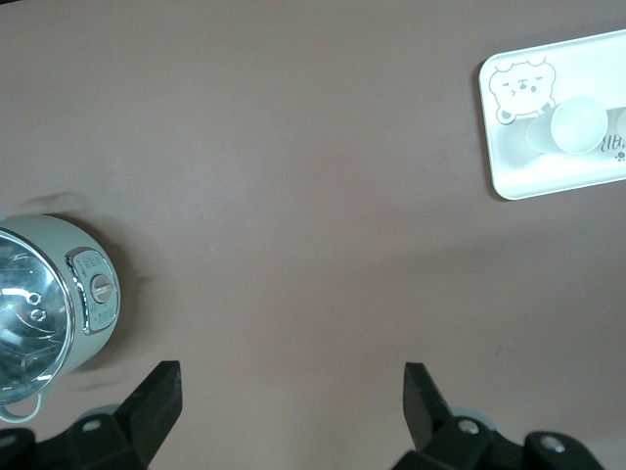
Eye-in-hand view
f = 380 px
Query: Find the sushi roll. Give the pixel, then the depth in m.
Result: I can't tell, because I don't see any sushi roll.
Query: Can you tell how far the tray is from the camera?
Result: Roughly 0.590 meters from the viewpoint.
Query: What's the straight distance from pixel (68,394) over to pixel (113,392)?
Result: My estimate is 0.076 meters.
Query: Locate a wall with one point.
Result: This image doesn't seem to have a wall in it.
